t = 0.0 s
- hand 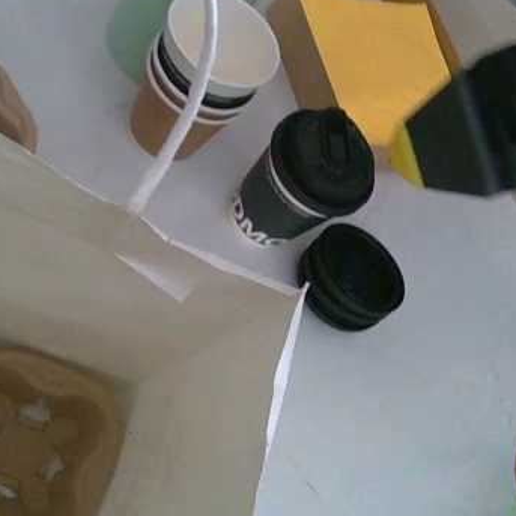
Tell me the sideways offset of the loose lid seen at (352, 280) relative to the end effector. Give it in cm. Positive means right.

+11.6

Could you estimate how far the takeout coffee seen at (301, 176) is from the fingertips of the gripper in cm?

34.5

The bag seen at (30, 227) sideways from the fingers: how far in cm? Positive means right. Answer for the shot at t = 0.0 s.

-7.2

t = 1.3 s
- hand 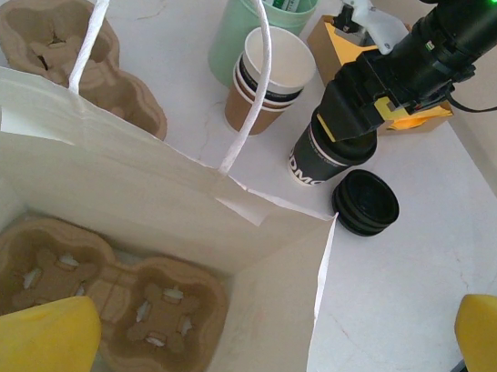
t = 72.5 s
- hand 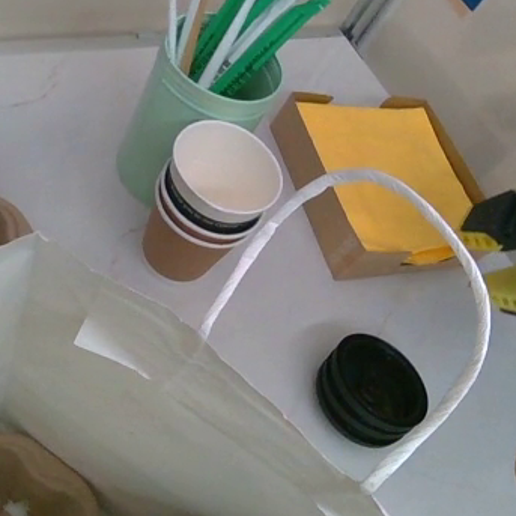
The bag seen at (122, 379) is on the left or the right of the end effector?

left

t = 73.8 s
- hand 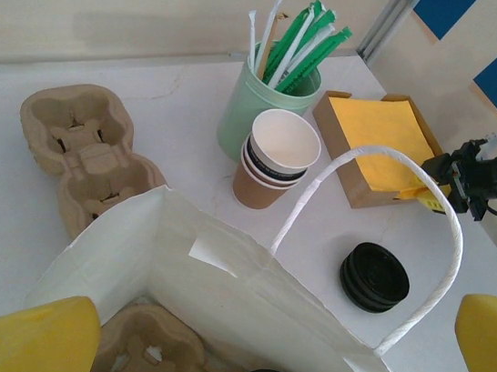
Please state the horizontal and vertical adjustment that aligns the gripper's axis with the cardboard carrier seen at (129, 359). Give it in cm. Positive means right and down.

-14.7, +24.9

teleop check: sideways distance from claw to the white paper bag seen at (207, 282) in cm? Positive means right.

-5.0

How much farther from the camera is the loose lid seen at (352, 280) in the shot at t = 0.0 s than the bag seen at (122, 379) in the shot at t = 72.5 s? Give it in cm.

24.3

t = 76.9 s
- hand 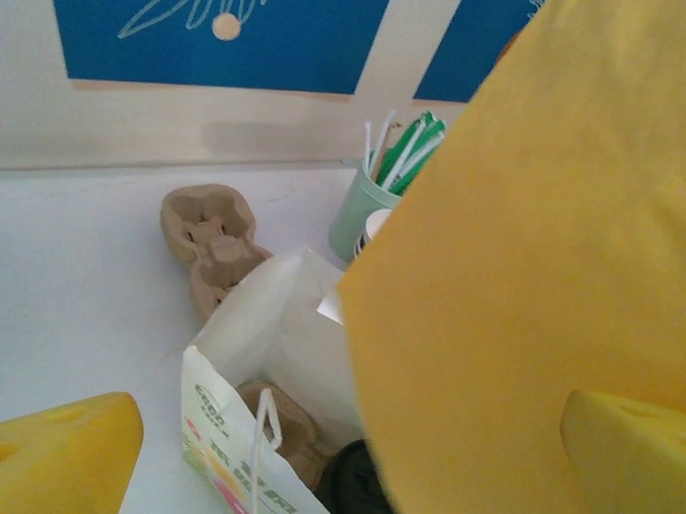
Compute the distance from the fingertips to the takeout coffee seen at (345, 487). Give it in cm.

28.0

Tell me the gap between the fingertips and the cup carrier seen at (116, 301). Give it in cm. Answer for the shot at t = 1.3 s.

27.8

